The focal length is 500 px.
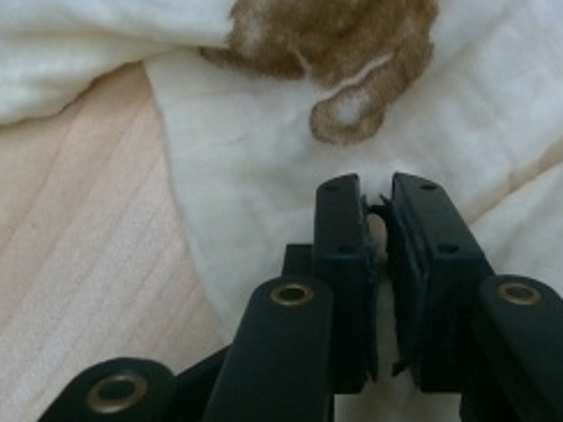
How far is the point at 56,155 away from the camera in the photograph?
0.13 metres

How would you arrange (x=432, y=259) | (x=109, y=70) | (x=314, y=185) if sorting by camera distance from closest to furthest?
(x=432, y=259)
(x=314, y=185)
(x=109, y=70)

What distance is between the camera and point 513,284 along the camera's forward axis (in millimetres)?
71

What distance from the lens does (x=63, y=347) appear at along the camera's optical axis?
0.12 metres

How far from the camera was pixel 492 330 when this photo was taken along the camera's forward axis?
64 millimetres

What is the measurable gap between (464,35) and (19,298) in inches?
4.79

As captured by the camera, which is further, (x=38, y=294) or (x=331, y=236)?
(x=38, y=294)

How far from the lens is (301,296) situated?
0.248 feet

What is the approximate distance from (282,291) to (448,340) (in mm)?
28

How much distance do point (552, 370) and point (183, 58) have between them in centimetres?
10.8

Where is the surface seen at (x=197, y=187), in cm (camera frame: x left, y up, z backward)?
(1.9, 0.5, -12.0)

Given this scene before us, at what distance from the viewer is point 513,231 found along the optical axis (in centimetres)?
9.5

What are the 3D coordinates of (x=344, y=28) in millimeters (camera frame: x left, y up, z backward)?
(-16, 44, -121)

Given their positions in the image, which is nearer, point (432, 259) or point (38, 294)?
point (432, 259)

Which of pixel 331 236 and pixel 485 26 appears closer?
pixel 331 236

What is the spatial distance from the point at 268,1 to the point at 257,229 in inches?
2.09

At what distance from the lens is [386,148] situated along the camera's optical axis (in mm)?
108

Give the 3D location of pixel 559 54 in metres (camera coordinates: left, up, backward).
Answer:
(-0.069, 0.039, -0.117)

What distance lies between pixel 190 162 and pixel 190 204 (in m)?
0.01

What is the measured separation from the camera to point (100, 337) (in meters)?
0.11

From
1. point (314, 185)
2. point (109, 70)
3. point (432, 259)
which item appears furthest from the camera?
point (109, 70)

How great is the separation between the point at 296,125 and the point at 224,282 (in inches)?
1.54

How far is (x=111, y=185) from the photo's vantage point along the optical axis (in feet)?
0.40
